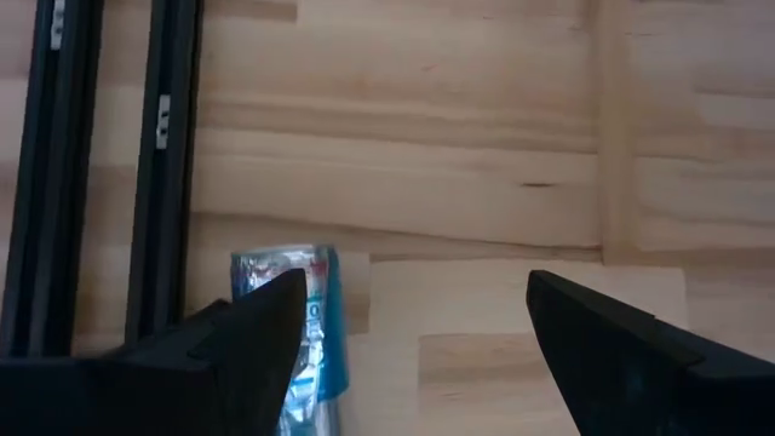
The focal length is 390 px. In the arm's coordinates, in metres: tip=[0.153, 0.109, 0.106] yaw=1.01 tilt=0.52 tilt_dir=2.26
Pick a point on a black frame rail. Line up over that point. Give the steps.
Black frame rail: at (160, 237)
Spot straight below the gripper: (374, 284)
Offset right in the image: about -0.109 m
Offset up in the image: about 0.023 m
Image right, in the arm's axes = (cos(yaw), sin(yaw)) = (cos(1.01), sin(1.01)) = (0.532, 0.847)
Image up, in the arm's axes = (-sin(yaw), cos(yaw)) = (-0.847, 0.532)
Move = offset right * image right + offset up * image up = -0.109 * (0.532, 0.847) + 0.023 * (-0.847, 0.532) = (-0.077, -0.080) m
Goal = tip + move = (0.153, 0.109) + (-0.077, -0.080) = (0.076, 0.029) m
Distance to move = sqrt((-0.077)^2 + (-0.080)^2) = 0.111 m
Lined up before the move (within 0.02 m)? 0.111 >= 0.02, so no
